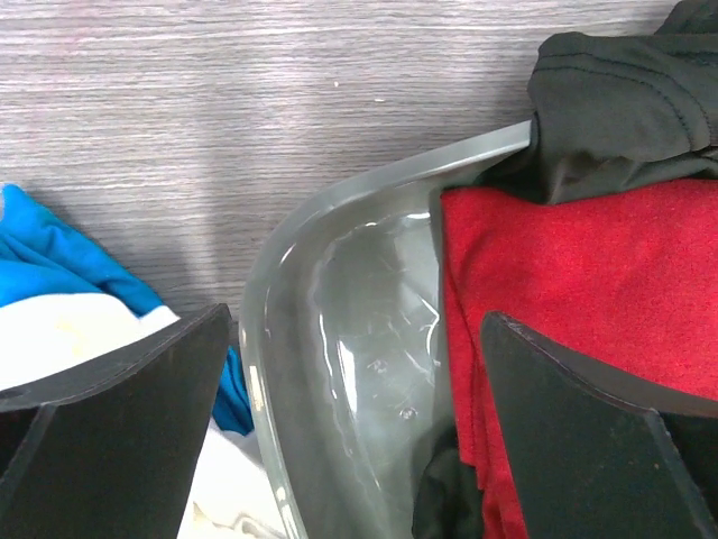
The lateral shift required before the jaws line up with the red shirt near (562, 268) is 9.7 cm right.
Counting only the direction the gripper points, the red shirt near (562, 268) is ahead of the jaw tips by 5.0 cm.
